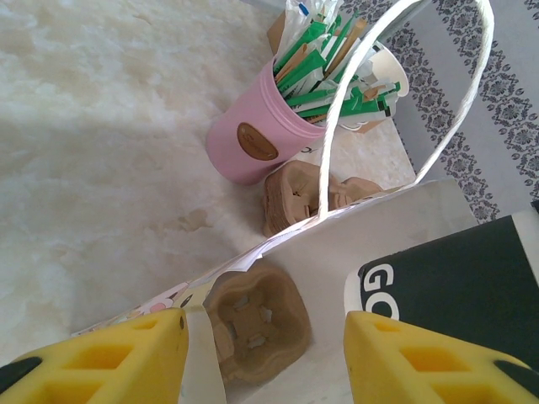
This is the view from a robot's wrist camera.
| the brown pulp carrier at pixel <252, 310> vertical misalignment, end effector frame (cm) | 21 down |
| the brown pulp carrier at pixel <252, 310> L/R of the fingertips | left |
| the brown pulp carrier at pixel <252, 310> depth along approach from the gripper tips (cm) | 22 |
